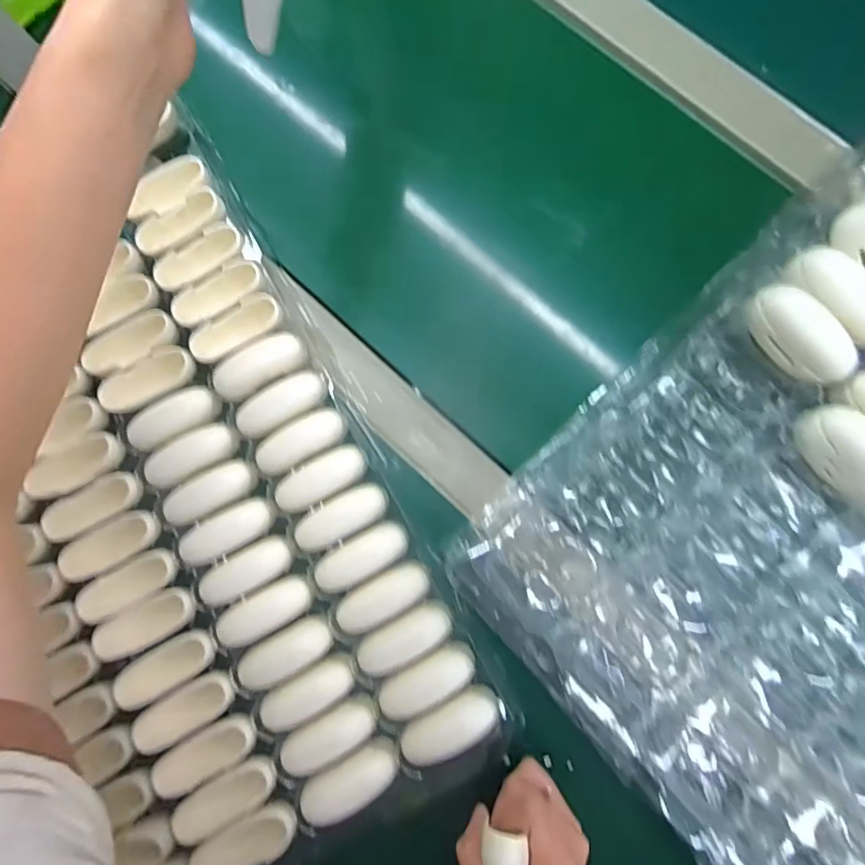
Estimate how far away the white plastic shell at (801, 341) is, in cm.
32.1
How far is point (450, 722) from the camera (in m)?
0.333
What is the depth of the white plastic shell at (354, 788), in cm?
33.8
